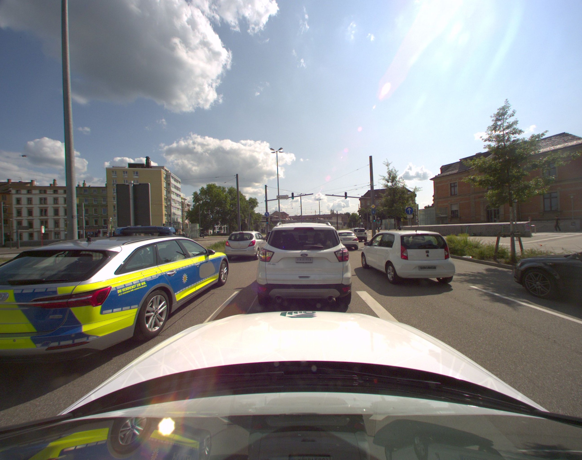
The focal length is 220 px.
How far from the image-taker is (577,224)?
24.1 meters

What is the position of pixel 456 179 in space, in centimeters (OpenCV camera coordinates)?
(3079, -935, 4154)

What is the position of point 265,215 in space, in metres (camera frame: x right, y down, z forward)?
(-3.80, -1.62, 27.99)

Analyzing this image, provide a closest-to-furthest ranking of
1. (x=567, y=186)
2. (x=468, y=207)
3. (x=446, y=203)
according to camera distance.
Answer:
(x=567, y=186) → (x=468, y=207) → (x=446, y=203)

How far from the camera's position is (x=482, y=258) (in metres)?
9.51

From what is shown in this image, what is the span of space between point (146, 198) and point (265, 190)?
20399 millimetres

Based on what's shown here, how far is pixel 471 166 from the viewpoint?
9.23 meters

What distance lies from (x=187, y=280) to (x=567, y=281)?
727 centimetres

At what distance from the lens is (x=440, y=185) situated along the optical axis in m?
44.3

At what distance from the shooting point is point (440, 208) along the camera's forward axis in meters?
36.3

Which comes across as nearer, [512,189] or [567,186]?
[512,189]

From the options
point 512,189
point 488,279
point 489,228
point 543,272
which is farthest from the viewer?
point 489,228

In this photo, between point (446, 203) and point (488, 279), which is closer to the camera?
point (488, 279)

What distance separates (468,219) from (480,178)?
39.0m

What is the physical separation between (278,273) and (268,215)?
24.6 metres

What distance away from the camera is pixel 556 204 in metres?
33.7

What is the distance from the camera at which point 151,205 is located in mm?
8196

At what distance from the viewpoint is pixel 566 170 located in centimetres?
2926

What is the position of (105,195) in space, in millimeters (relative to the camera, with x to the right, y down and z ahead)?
(-58830, -10220, 67741)

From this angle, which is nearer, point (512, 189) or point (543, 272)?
point (543, 272)

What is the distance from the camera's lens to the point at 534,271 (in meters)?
4.87

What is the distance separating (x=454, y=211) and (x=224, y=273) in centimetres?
5427

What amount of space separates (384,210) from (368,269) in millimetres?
13550
